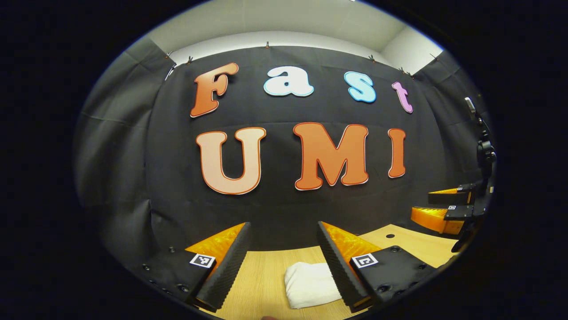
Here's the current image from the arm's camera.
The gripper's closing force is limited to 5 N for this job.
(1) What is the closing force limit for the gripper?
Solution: The closing force limit is 5 N.
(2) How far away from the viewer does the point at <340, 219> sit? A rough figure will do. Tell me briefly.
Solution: Close to 398 mm.
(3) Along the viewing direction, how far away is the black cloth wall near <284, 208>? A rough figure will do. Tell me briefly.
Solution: 402 mm from the camera.
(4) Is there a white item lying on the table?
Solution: Yes, there is.
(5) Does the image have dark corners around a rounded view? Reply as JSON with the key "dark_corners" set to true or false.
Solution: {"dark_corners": true}
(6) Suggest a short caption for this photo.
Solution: Gripper facing colourful letters on a dark backdrop
